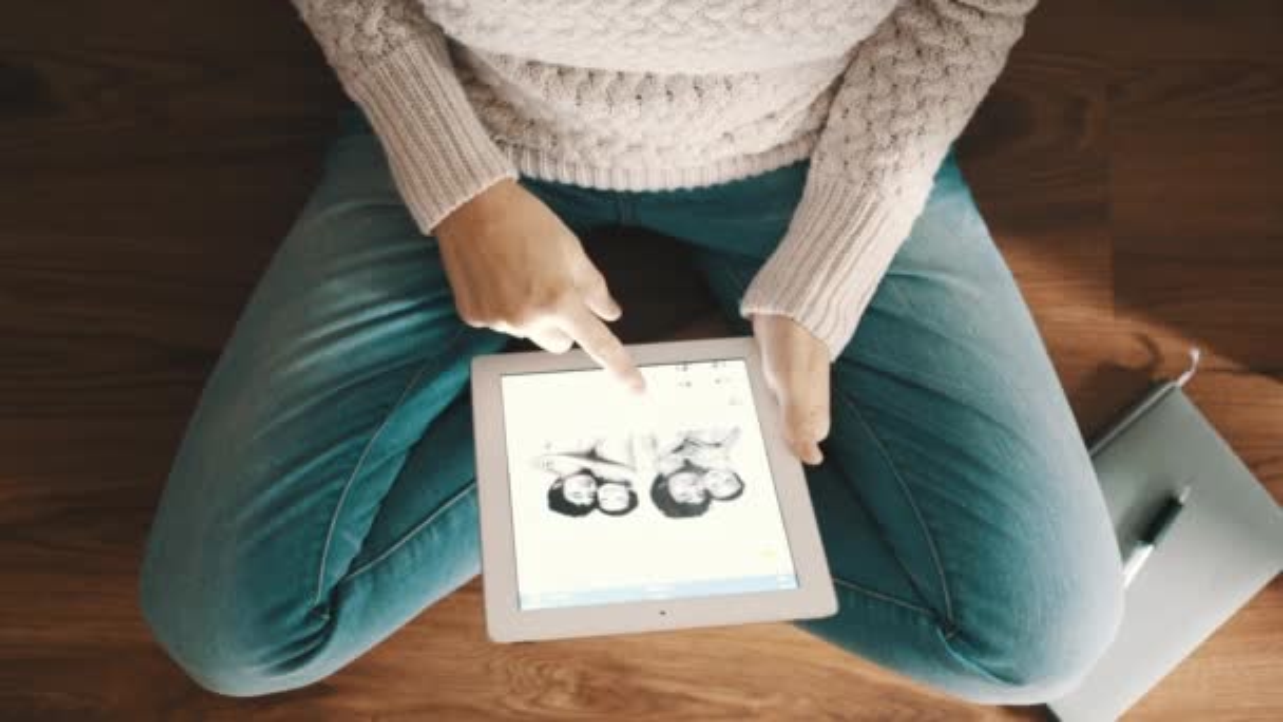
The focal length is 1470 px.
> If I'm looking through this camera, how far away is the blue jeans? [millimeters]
902
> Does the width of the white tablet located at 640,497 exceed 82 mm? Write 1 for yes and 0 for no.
1
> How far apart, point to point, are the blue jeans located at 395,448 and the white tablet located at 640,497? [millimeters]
163
